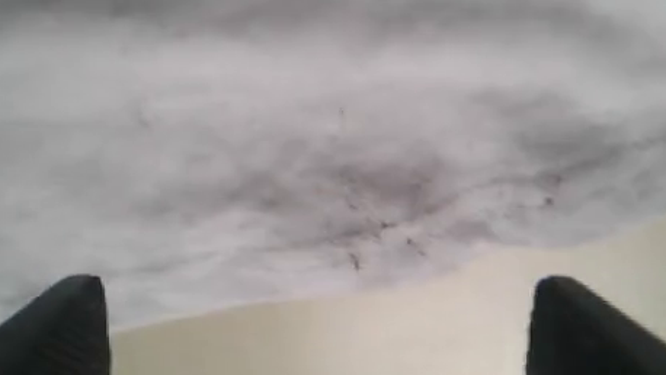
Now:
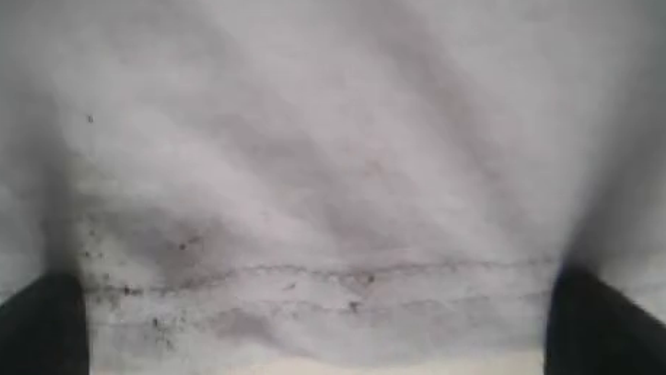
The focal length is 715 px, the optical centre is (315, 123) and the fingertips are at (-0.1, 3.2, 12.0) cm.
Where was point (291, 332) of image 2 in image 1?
[507, 228]
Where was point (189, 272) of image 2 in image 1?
[427, 202]
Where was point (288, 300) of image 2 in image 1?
[500, 205]
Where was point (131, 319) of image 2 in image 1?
[391, 244]
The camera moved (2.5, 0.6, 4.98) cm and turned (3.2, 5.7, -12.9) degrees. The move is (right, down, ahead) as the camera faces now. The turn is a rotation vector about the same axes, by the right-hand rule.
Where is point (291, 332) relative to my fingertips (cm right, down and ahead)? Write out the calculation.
Same point in image 1: (507, 228)
Lens distortion: small
Corrected for the turn = (507, 228) rotated by (-3.2, -5.7, 12.9) degrees = (403, 299)
Parallax in x = 403 - 291 = 112 px
Pixels from centre = 403 - 315 = 88 px
Depth = (focal length * move right - pixels from centre * move ahead) / parallax = (715 * 2.5 - 88 * 4.98) / 112 = (1787.5 - 438.24) / 112 = 1349.26 / 112 = 12.0 cm
Right of the camera = (x - centre x) * depth / focal length = (291 - 315) * 12.0 / 715 = -0.4 cm
Down from the camera = (y - centre y) * depth / focal length = (332 - 123) * 12.0 / 715 = 3.5 cm
Offset = (right, down, depth) - fingertips = (-0.4, 3.5, 12.0) - (-0.1, 3.2, 12.0) = (-0.3, 0.3, 0.0) cm
Is that point where the fingertips would close? yes
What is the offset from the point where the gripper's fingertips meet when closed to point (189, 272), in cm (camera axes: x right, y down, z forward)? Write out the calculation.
Same point in image 1: (427, 202)
Lens distortion: small
Corrected for the turn = (427, 202) rotated by (-3.2, -5.7, 12.9) degrees = (331, 257)
Parallax in x = 331 - 189 = 142 px
Pixels from centre = 331 - 315 = 16 px
Depth = (focal length * move right - pixels from centre * move ahead) / parallax = (715 * 2.5 - 16 * 4.98) / 142 = (1787.5 - 79.68) / 142 = 1707.82 / 142 = 12.0 cm
Right of the camera = (x - centre x) * depth / focal length = (189 - 315) * 12.0 / 715 = -2.1 cm
Down from the camera = (y - centre y) * depth / focal length = (272 - 123) * 12.0 / 715 = 2.5 cm
Offset = (right, down, depth) - fingertips = (-2.1, 2.5, 12.0) - (-0.1, 3.2, 12.0) = (-2.0, -0.7, 0.0) cm
Is that point where the fingertips would close? maybe
